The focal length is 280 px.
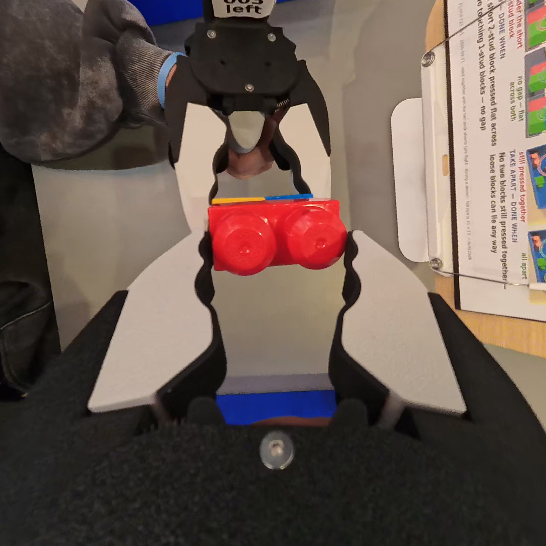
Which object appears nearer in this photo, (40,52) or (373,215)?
(40,52)

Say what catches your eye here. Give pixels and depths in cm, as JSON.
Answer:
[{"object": "dark sleeve", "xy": [16, 62], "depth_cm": 26.8}, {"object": "wooden board", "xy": [438, 21], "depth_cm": 24.4}, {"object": "grey table", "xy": [107, 245], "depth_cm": 38.8}, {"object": "red block", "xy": [275, 237], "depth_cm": 12.2}]

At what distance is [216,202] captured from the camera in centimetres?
16.4

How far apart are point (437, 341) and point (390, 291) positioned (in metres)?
0.021

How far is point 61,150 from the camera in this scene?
315 millimetres

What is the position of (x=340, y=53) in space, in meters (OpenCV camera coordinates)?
(0.093, -0.300, 0.360)

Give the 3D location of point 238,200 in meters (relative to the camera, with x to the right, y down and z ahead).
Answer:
(-0.019, -0.041, 0.153)

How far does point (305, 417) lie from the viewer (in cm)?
35.5

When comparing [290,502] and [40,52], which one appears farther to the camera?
[40,52]

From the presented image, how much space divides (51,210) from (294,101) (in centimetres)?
36.5

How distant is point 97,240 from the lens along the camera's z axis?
387 mm

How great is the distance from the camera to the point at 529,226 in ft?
0.717

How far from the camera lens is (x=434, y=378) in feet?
0.216

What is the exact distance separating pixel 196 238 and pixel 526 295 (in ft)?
0.880

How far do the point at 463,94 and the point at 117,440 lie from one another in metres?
0.329

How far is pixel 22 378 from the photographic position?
48.0 cm

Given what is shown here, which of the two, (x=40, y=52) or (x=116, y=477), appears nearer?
(x=116, y=477)

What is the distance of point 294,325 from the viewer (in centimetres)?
41.2
